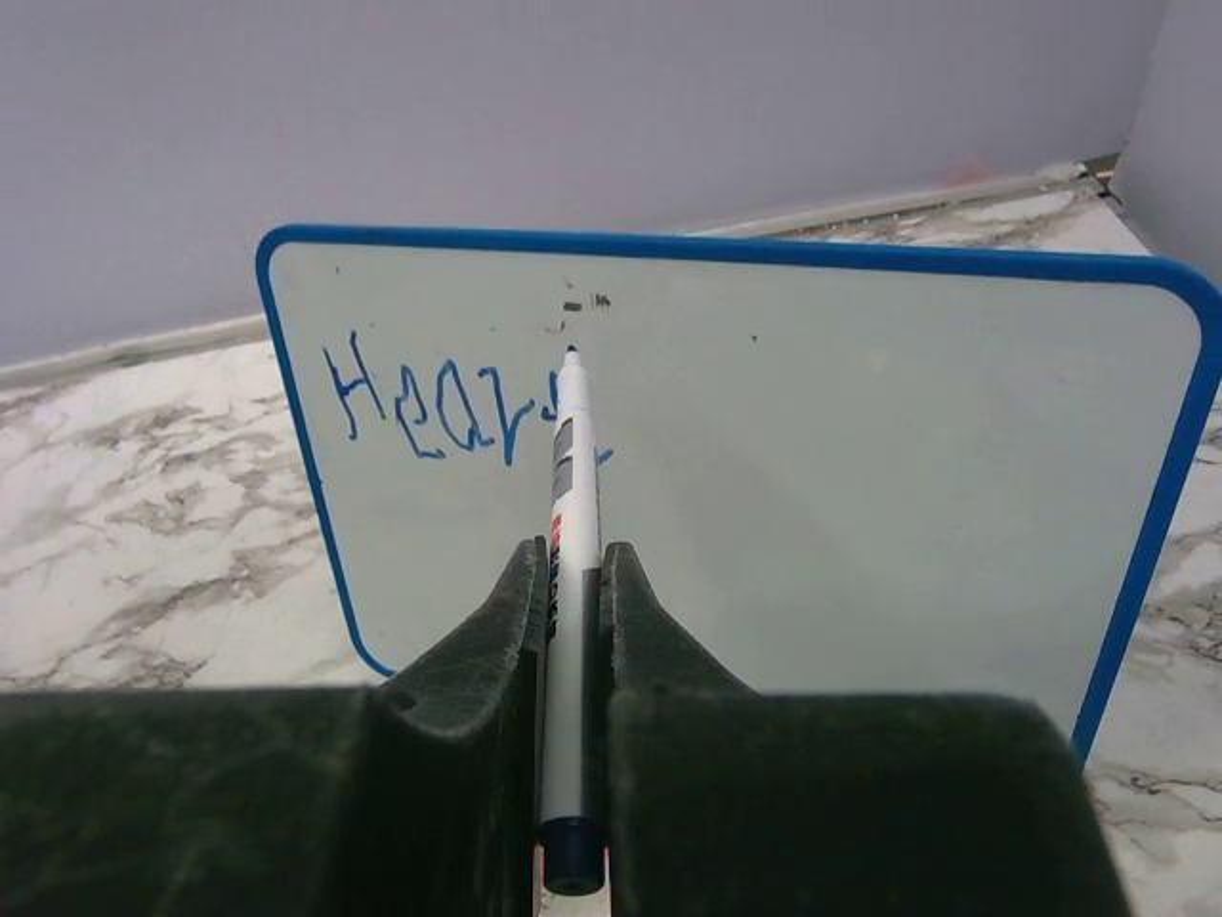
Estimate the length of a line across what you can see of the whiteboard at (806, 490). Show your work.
True size: about 29.9 cm
Edges: (308, 468), (1172, 507)
Size in pixels = sqrt((1172 - 308)^2 + (507 - 468)^2) = 865 px
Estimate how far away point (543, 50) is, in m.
0.48
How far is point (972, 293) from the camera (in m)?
0.19
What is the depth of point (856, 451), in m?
0.22
